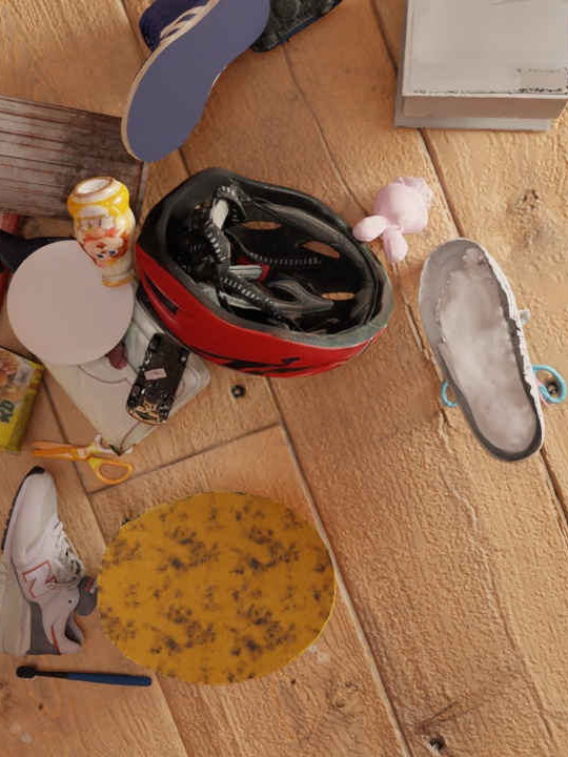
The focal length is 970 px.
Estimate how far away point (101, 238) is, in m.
0.953
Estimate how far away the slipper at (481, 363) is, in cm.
101.1
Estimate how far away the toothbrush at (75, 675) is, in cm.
116.7
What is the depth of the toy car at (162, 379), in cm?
100.9
